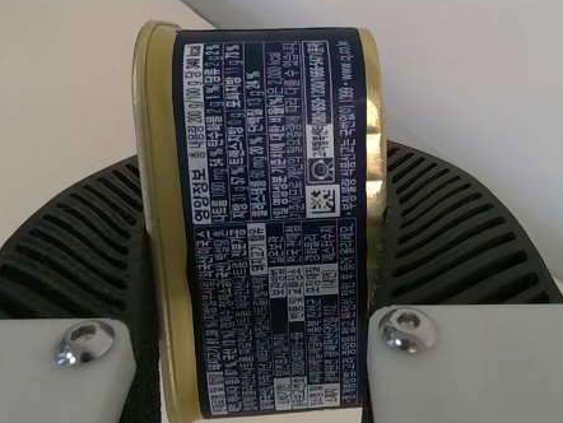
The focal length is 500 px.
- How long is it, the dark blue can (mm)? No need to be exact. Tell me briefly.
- The maximum extent of the dark blue can is roughly 74 mm.
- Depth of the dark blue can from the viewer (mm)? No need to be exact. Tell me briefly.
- The z-distance from the camera to the dark blue can is 91 mm.
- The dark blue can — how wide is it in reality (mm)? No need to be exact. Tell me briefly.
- The dark blue can has a width of 42 mm.
